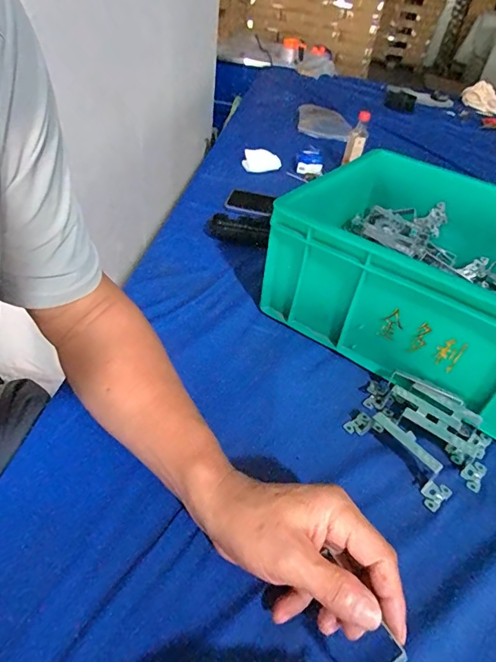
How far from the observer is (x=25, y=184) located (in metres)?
0.269

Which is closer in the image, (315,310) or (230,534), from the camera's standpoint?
(230,534)

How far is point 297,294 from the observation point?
0.497 metres

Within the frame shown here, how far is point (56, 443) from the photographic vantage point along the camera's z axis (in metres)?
0.376

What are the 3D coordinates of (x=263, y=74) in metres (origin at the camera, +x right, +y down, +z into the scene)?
(0.056, -0.922, 1.520)

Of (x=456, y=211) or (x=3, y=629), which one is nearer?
(x=3, y=629)

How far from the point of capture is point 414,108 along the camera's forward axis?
4.766 feet

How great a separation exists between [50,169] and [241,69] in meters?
1.584

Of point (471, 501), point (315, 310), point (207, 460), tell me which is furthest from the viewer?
point (315, 310)

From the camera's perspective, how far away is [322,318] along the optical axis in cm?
49.9

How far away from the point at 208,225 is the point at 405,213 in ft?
0.978

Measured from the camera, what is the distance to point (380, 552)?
0.847 ft

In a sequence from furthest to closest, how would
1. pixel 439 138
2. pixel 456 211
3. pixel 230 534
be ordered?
pixel 439 138, pixel 456 211, pixel 230 534

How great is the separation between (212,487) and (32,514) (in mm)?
165

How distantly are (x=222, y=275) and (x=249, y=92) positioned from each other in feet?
3.913

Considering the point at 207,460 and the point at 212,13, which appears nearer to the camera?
the point at 207,460

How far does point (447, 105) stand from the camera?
57.82 inches

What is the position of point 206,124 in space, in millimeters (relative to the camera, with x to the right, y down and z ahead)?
(-152, -752, 1538)

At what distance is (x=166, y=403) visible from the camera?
0.349 meters

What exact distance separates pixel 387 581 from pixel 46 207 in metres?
0.328

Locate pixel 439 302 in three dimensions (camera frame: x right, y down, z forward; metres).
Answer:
(0.178, -0.026, 0.391)

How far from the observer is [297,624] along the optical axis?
0.291m

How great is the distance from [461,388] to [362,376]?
3.92 inches
